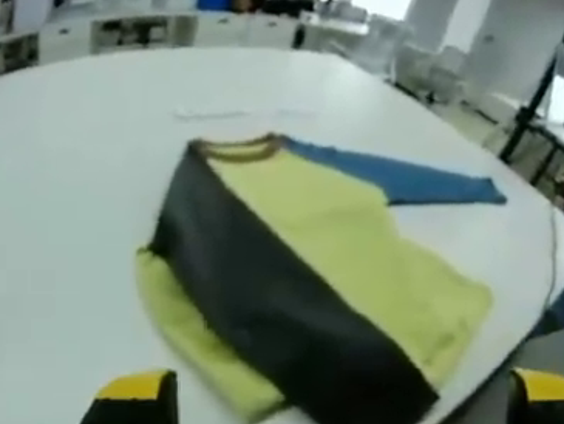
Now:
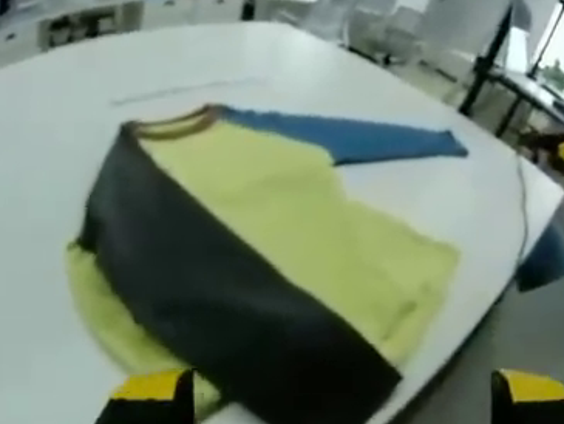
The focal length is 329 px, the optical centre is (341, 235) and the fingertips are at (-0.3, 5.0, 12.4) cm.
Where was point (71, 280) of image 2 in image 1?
[141, 282]
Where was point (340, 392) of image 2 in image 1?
[386, 405]
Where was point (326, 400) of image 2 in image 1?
[374, 410]
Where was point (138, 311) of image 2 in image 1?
[210, 318]
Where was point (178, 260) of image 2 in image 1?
[249, 277]
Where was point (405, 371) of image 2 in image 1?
[442, 393]
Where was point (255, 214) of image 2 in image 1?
[318, 242]
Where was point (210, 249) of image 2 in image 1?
[278, 271]
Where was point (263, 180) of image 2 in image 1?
[325, 212]
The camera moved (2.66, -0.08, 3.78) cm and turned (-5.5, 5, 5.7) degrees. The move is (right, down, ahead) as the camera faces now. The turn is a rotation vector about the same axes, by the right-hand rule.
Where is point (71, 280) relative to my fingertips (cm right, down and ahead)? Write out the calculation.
Match in image 1: (141, 282)
Lens distortion: too large to triangulate
Depth by eye ≈ 20.2 cm
Right of the camera ≈ -22.4 cm
Down from the camera ≈ 3.8 cm
From the fingertips = (right, down, depth) - fingertips = (-22.4, 3.8, 20.2) - (-0.3, 5.0, 12.4) = (-22.1, -1.2, 7.8) cm
Between the fingers? no
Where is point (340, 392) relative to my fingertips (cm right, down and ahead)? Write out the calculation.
Match in image 1: (386, 405)
Lens distortion: too large to triangulate
Depth by eye ≈ 20.6 cm
Right of the camera ≈ -0.1 cm
Down from the camera ≈ 10.7 cm
From the fingertips = (right, down, depth) - fingertips = (-0.1, 10.7, 20.6) - (-0.3, 5.0, 12.4) = (0.2, 5.7, 8.2) cm
Between the fingers? no
